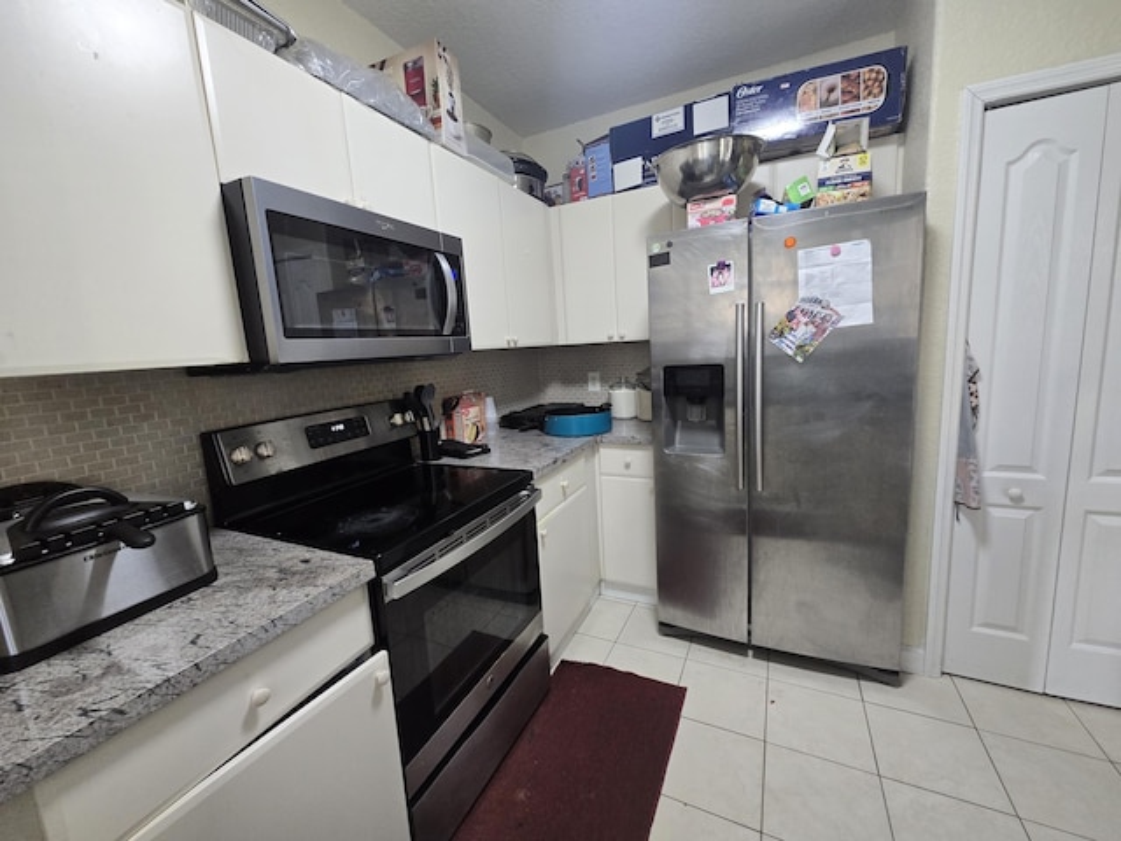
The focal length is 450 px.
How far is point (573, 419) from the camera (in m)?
2.111
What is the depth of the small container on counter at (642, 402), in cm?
237.7
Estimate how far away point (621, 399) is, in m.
2.400
